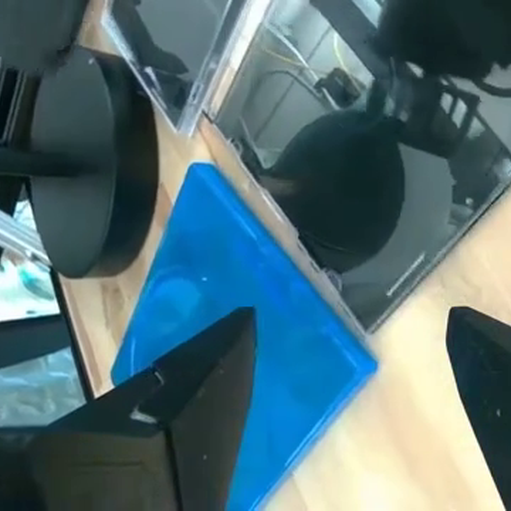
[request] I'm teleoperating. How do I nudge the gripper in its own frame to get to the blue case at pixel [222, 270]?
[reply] 59mm left / 32mm down / 119mm forward
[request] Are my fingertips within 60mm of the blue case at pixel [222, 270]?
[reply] No
